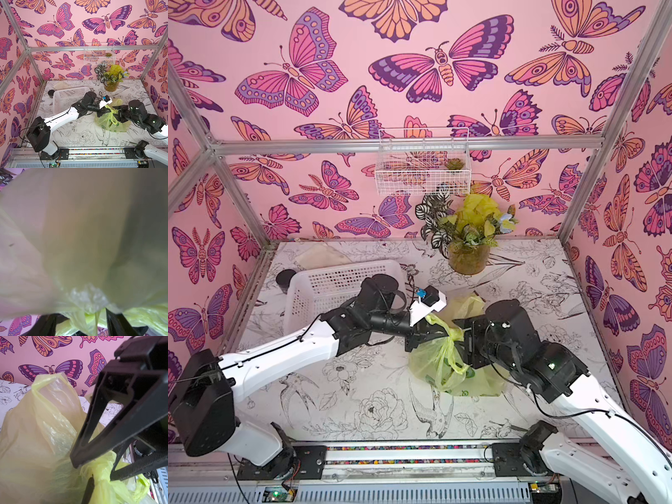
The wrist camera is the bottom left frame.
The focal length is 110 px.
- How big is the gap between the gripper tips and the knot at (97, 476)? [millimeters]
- 10 mm
